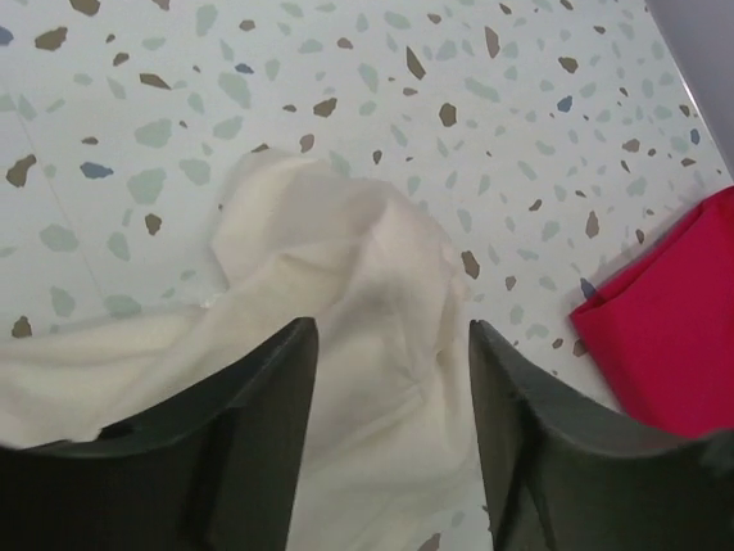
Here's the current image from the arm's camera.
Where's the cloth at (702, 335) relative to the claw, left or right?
right
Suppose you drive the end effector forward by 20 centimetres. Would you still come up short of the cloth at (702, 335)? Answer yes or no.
no
